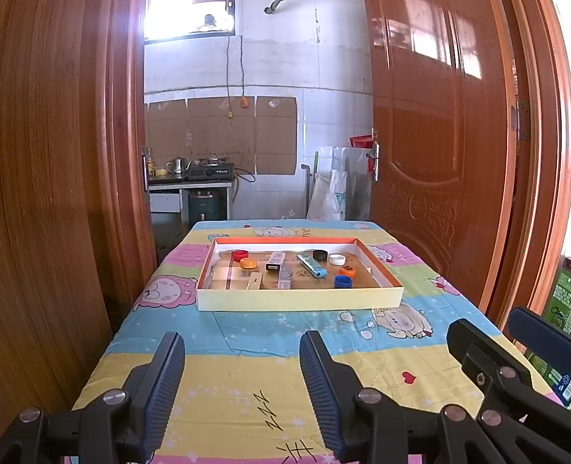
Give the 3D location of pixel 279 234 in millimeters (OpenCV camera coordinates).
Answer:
(-15, 5, 736)

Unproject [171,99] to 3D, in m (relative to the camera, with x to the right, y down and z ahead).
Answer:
(-0.909, -1.130, 2.195)

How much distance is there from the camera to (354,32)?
2197 mm

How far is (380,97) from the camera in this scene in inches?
48.09

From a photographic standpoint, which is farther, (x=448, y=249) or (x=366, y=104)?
(x=366, y=104)

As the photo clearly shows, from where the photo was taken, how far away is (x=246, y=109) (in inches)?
90.58

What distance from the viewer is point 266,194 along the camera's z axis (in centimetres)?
245.1

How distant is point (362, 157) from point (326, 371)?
2488 millimetres

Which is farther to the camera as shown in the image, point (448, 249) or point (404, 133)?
point (404, 133)

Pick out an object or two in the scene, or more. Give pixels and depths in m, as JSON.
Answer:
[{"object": "tray", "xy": [298, 299], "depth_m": 0.397}, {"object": "worktop", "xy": [247, 359], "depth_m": 0.298}]

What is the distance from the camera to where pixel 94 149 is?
1.128 feet

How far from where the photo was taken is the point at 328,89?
2333 millimetres

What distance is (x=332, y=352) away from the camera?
0.318 metres

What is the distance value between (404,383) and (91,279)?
382 mm

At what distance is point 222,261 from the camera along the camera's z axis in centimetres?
55.3

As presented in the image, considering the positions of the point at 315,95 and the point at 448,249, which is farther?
the point at 315,95

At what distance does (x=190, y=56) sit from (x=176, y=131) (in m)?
0.688

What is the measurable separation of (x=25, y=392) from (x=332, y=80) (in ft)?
8.759
